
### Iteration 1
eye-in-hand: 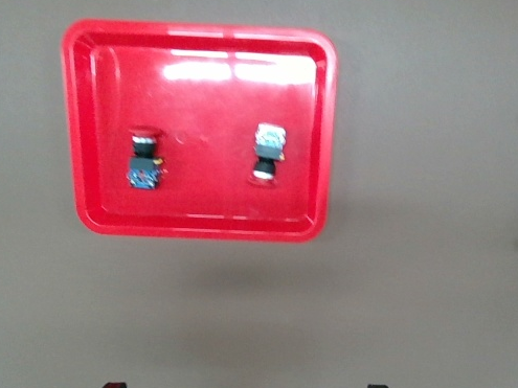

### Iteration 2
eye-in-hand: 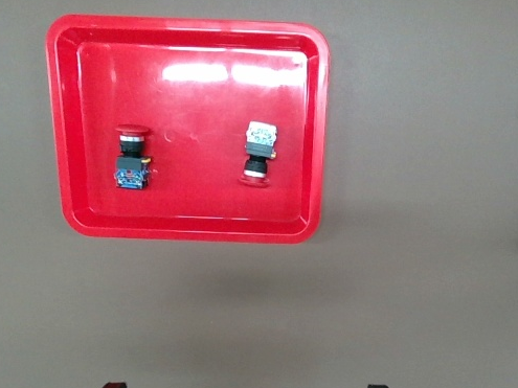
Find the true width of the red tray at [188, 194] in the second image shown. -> 33.1 centimeters.
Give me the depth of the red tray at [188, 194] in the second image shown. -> 54.4 centimeters.
